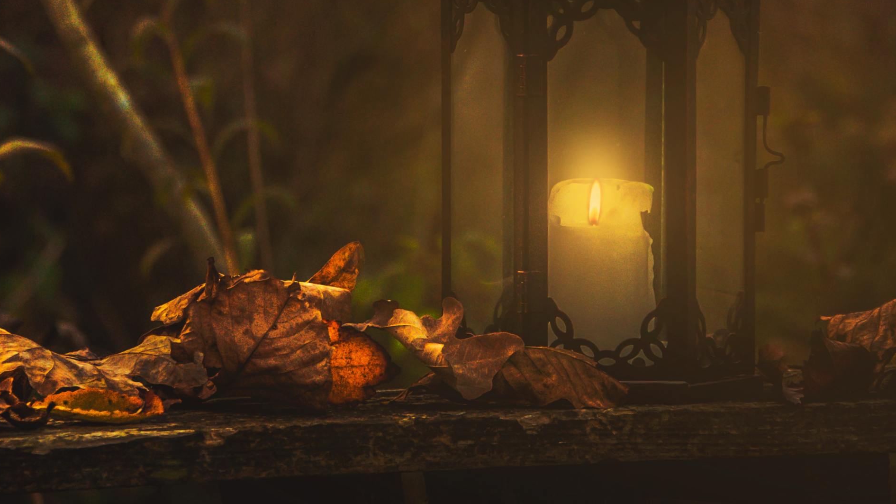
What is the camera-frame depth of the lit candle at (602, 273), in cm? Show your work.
Edges: (602, 177), (602, 349)
Real size across the line of sight ≈ 11.4 cm
Size in the image = 349 - 177 = 172 px
Focal length ≈ 5070 px
Distance = focal length × real size / size in the image = 5070 × 11.4 / 172 = 336.0 cm
